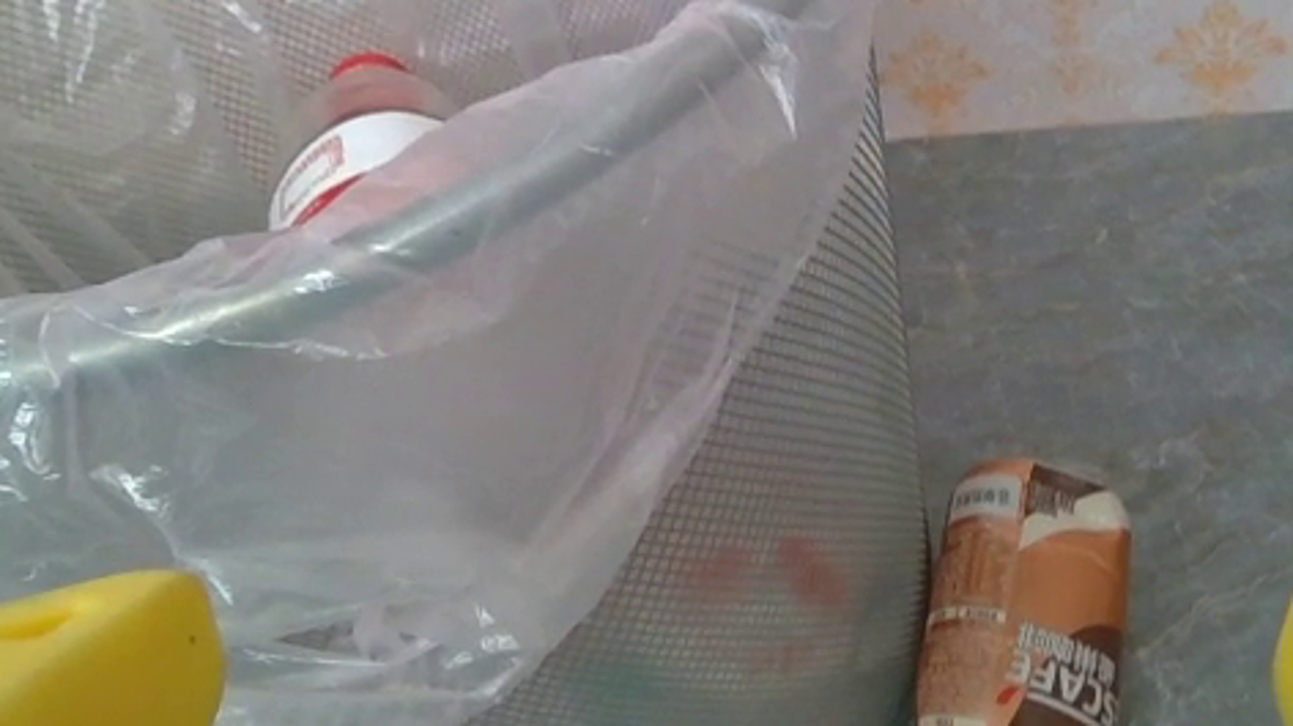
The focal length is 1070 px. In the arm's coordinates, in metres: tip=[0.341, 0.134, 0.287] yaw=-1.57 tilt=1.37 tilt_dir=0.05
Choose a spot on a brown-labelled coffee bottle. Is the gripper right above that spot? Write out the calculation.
Brown-labelled coffee bottle: at (1023, 672)
Spot straight below the gripper: below the image
Error right in the image ≈ 0.025 m
Error up in the image ≈ 0.108 m
Image right, in the arm's axes = (cos(yaw), sin(yaw)) = (cos(-1.57), sin(-1.57)) = (0.001, -1.000)
Image up, in the arm's axes = (-sin(yaw), cos(yaw)) = (1.000, 0.001)
Move = error right · image right + error up · image up = 0.025 · (0.001, -1.000) + 0.108 · (1.000, 0.001) = (0.108, -0.025) m
Target = tip + move = (0.341, 0.134) + (0.108, -0.025) = (0.449, 0.109) m
Length of the move = √(0.108² + (-0.025)²) = 0.111 m
Lined up (within 0.02 m)? 0.111 ≥ 0.02, so no
